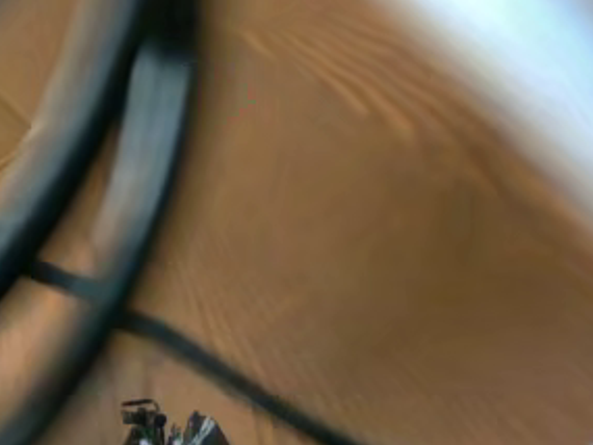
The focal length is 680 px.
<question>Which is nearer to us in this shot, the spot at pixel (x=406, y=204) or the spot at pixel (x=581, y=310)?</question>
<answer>The spot at pixel (x=581, y=310)</answer>
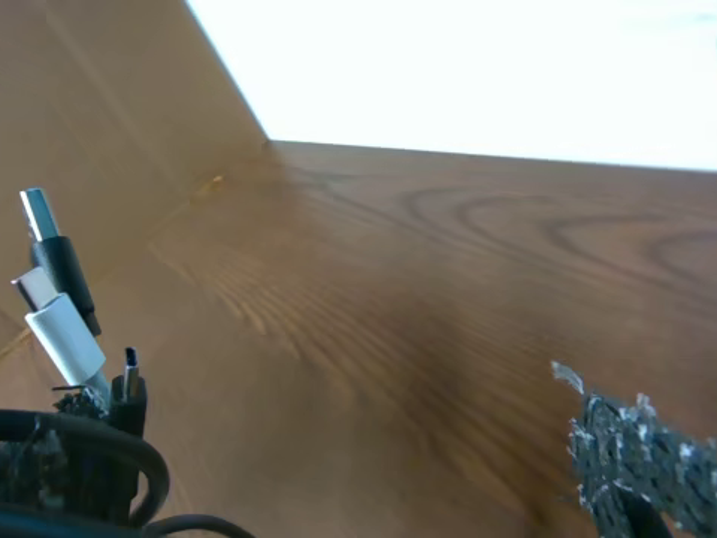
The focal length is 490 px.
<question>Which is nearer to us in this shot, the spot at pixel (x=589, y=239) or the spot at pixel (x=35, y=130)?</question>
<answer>The spot at pixel (x=589, y=239)</answer>
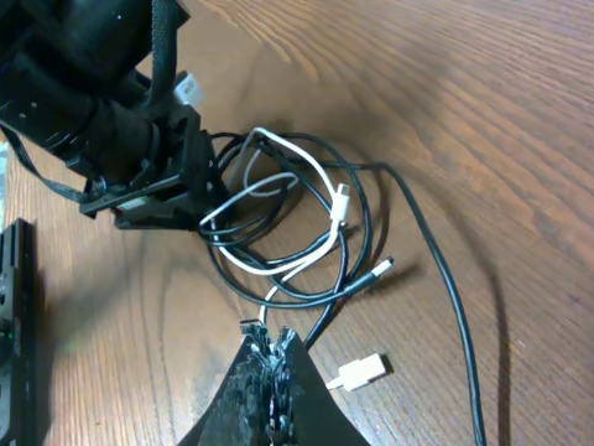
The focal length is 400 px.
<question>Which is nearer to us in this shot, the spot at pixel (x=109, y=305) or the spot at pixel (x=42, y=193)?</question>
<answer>The spot at pixel (x=109, y=305)</answer>
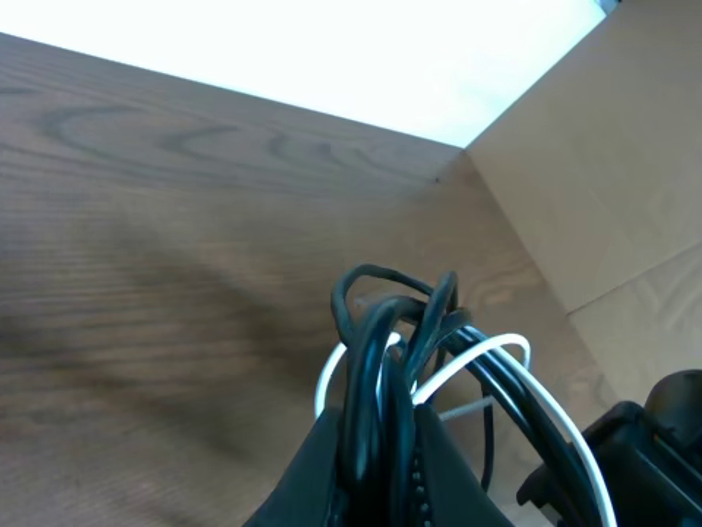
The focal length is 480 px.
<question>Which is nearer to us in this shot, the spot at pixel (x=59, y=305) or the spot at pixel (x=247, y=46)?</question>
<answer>The spot at pixel (x=59, y=305)</answer>
